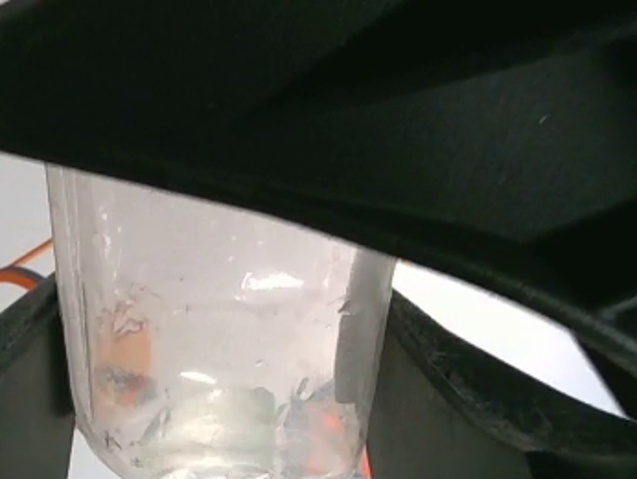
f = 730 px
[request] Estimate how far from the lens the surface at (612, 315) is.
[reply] Somewhere near 4 inches.
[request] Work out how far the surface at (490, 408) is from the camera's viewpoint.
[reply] Depth: 3 inches.
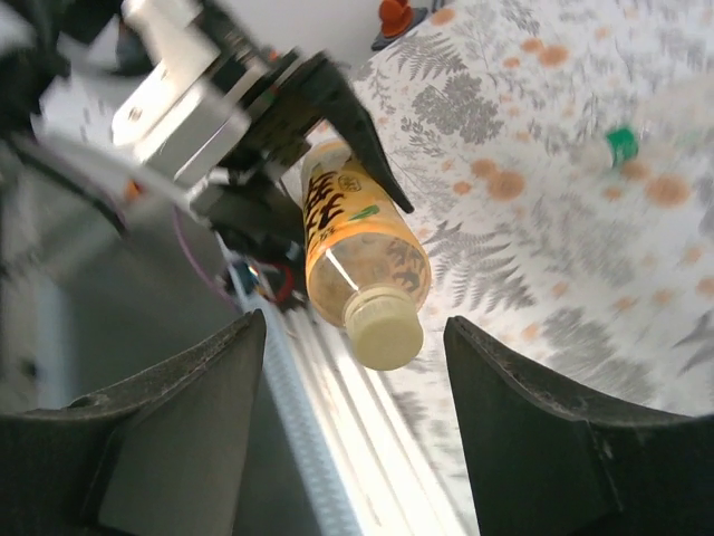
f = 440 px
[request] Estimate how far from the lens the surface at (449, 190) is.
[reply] Somewhere near 23 inches.
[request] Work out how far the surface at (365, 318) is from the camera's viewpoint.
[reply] Depth: 7 inches.
